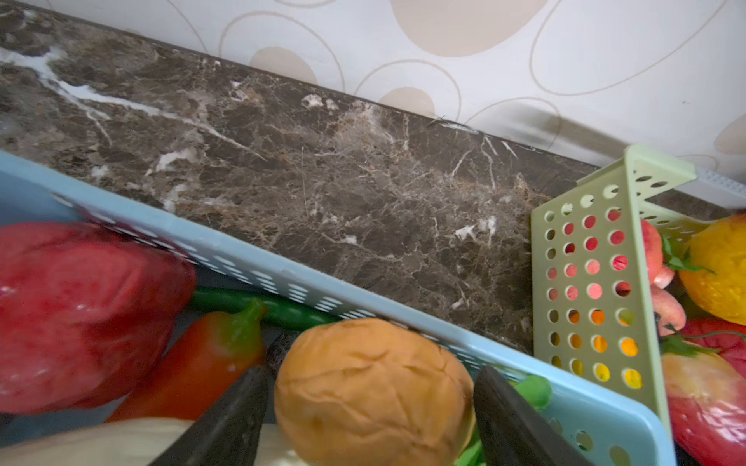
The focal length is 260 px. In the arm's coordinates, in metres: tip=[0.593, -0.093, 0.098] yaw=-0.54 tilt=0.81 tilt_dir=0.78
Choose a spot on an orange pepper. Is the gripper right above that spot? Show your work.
Orange pepper: at (201, 358)
Where the gripper would land: (367, 384)
Error right in the image: about -0.066 m
Error up in the image: about 0.006 m
Image right, in the arm's axes = (cos(yaw), sin(yaw)) = (cos(-0.54), sin(-0.54)) = (0.858, -0.514)
Image up, in the arm's axes = (-sin(yaw), cos(yaw)) = (0.514, 0.858)
Move = error right * image right + error up * image up = -0.066 * (0.858, -0.514) + 0.006 * (0.514, 0.858) = (-0.054, 0.039) m
New position = tip + move = (0.593, -0.093) + (-0.054, 0.039) = (0.539, -0.054) m
Length of the move = sqrt((-0.054)^2 + 0.039^2) = 0.067 m
Lined up (within 0.02 m)? 0.067 >= 0.02, so no
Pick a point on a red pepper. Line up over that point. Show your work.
Red pepper: at (80, 314)
Where the gripper would land: (367, 384)
Error right in the image: about -0.088 m
Error up in the image: about 0.022 m
Image right, in the arm's axes = (cos(yaw), sin(yaw)) = (cos(-0.54), sin(-0.54)) = (0.858, -0.514)
Image up, in the arm's axes = (-sin(yaw), cos(yaw)) = (0.514, 0.858)
Move = error right * image right + error up * image up = -0.088 * (0.858, -0.514) + 0.022 * (0.514, 0.858) = (-0.064, 0.064) m
New position = tip + move = (0.593, -0.093) + (-0.064, 0.064) = (0.529, -0.029) m
Length of the move = sqrt((-0.064)^2 + 0.064^2) = 0.091 m
Lined up to begin with (within 0.02 m)? 0.091 >= 0.02, so no
